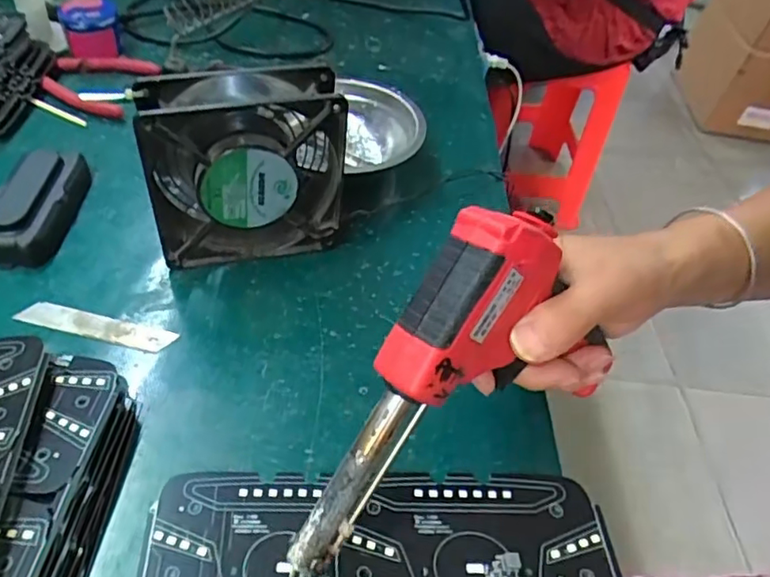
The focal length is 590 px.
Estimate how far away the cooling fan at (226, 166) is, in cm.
37.5
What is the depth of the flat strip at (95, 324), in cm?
36.3
